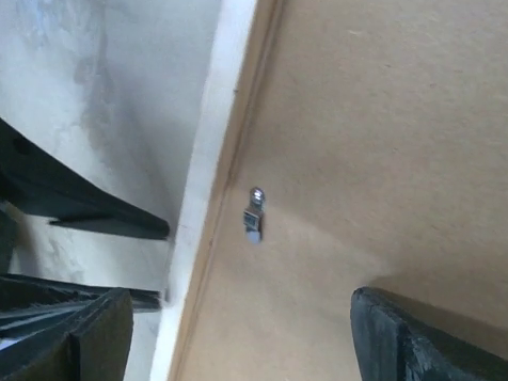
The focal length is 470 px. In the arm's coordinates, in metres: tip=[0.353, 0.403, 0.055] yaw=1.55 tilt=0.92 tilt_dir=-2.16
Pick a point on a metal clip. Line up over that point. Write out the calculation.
Metal clip: pixel (253, 215)
Where the gripper would land: (307, 265)
Error right in the image ≈ -0.025 m
Error up in the image ≈ 0.012 m
Image right, in the arm's axes = (cos(yaw), sin(yaw)) = (cos(1.55), sin(1.55)) = (0.021, 1.000)
Image up, in the arm's axes = (-sin(yaw), cos(yaw)) = (-1.000, 0.021)
Move = error right × image right + error up × image up = -0.025 × (0.021, 1.000) + 0.012 × (-1.000, 0.021) = (-0.013, -0.025) m
Target = tip + move = (0.353, 0.403) + (-0.013, -0.025) = (0.340, 0.378) m
Length of the move = √((-0.013)² + (-0.025)²) = 0.028 m
Lined up already (within 0.02 m)? 0.028 ≥ 0.02, so no
